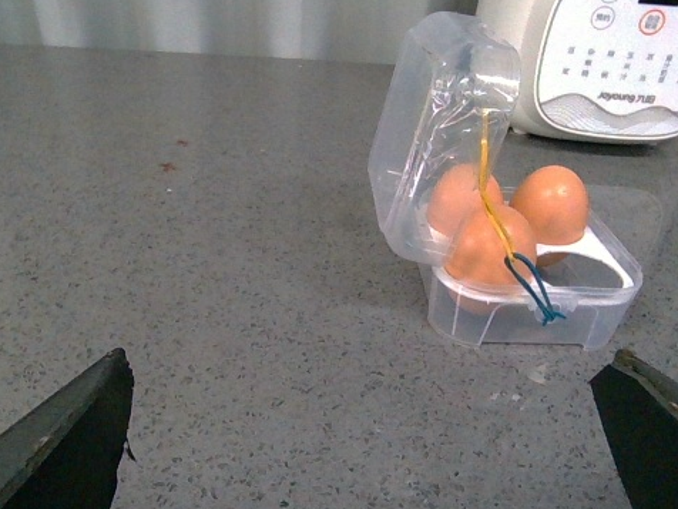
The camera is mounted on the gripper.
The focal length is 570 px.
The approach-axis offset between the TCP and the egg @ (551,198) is 19.0 cm.
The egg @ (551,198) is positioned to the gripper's right.
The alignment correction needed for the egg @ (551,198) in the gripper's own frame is 11.5 cm right and 5.4 cm down.
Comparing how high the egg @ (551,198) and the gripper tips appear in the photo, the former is higher.
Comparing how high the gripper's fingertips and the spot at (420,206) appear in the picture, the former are lower.
